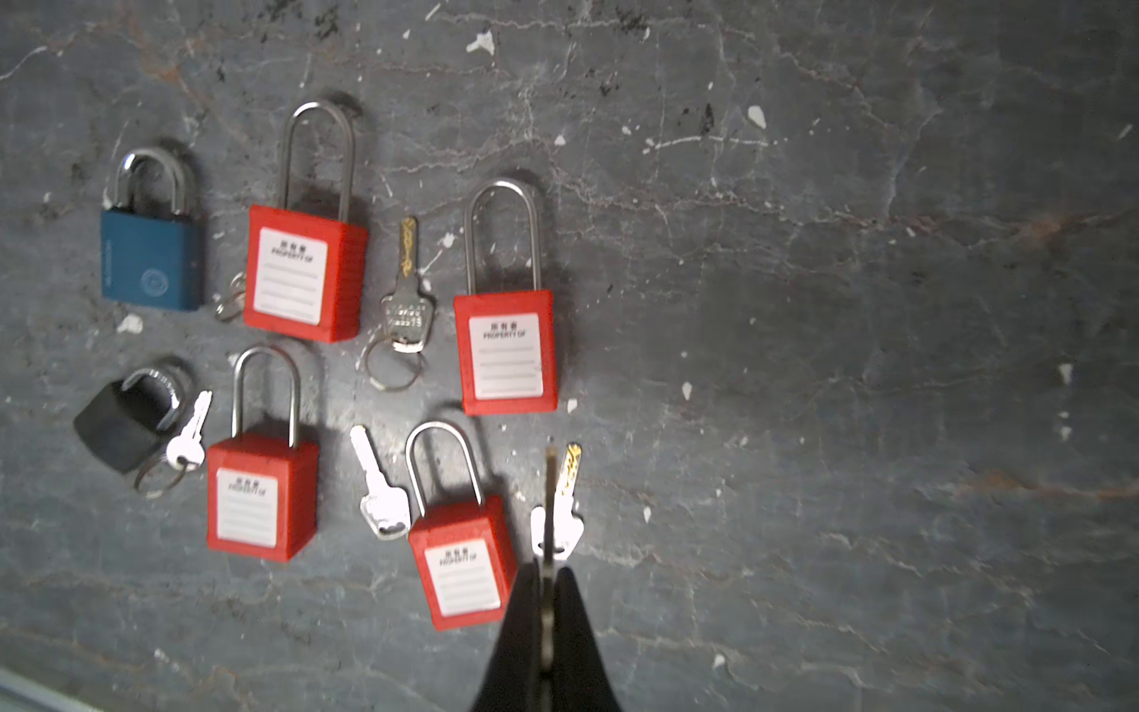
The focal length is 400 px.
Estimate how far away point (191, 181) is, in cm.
17.4
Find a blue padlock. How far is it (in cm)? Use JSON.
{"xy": [152, 248], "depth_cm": 16.6}
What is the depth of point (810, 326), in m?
0.168
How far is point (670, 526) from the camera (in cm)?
18.5
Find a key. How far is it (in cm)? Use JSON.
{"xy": [385, 508], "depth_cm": 19.0}
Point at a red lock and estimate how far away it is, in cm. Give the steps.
Location: (504, 324)
Edges: (454, 298), (551, 292)
Span in the image = √((551 - 454)² + (298 - 292)²) = 97 px
Real span ≈ 3.8 cm
Distance from the camera = focal length · real span / span in the image = 400 · 3.8 / 97 = 15.7 cm
